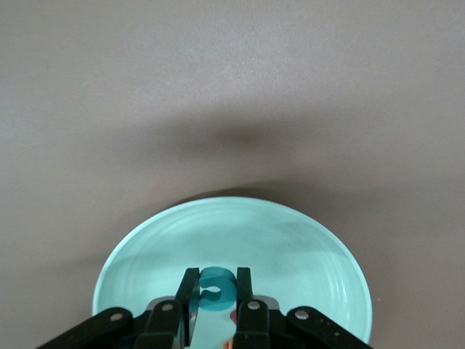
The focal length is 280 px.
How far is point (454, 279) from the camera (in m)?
0.217
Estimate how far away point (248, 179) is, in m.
0.194
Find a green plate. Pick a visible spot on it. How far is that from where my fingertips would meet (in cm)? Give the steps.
Where the fingertips would meet: at (217, 284), depth ≈ 16.4 cm
Green plate: at (301, 265), depth ≈ 20.2 cm
Ahead = object depth - fingertip depth = 20.2 - 16.4 = 3.8 cm
Right of the fingertips ≈ 5.8 cm
Down from the fingertips ≈ 0.0 cm
Total distance = √(ahead² + right² + down²) = √(3.8² + 5.8² + 0.0²) = 6.9 cm
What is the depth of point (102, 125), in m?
0.185
